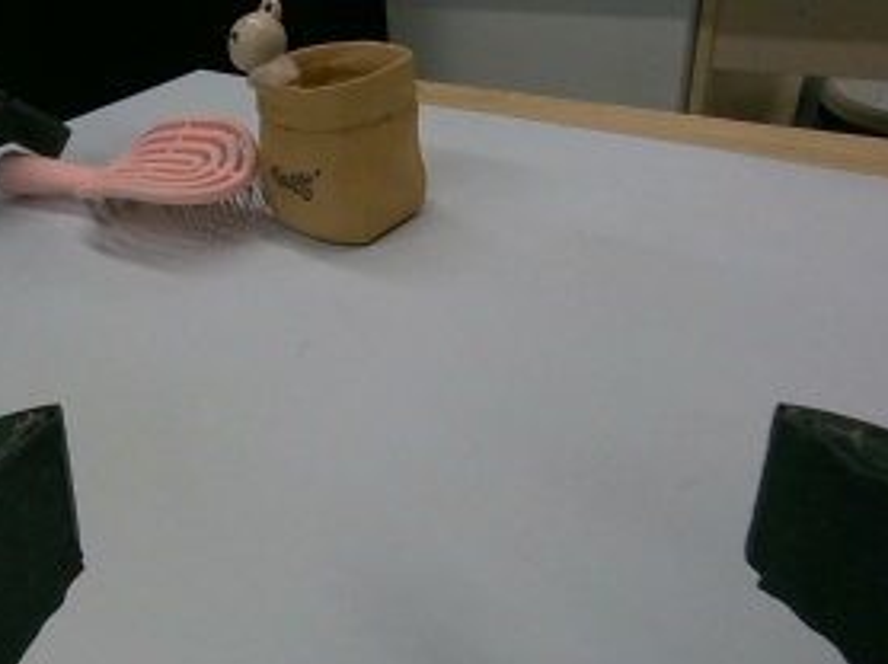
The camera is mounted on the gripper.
The tan cup located at (340, 158) is roughly 73 mm across.
In this photo, of the tan cup located at (340, 158) and the hairbrush located at (180, 183), the one closer to the camera is the tan cup.
